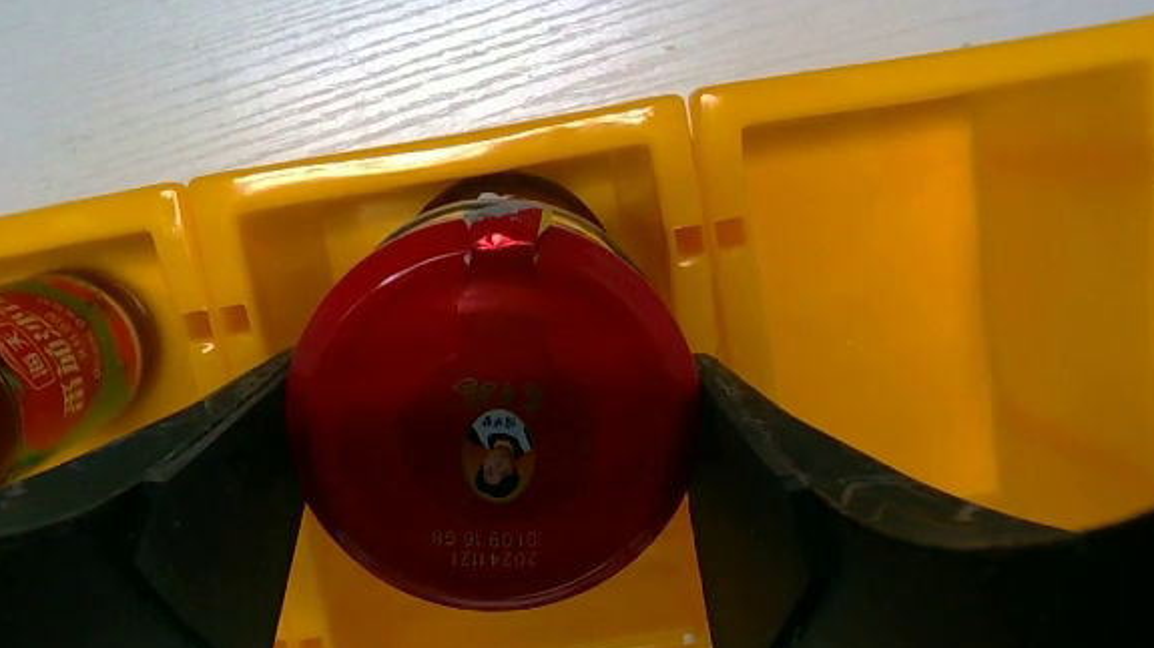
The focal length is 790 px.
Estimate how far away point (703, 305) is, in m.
0.192
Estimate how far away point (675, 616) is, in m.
0.245
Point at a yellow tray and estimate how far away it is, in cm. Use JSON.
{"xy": [936, 241], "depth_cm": 26.6}
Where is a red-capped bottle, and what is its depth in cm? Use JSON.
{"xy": [494, 382], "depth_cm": 11.6}
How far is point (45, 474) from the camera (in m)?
0.088
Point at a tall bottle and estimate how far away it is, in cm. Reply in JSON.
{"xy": [17, 368], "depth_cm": 19.0}
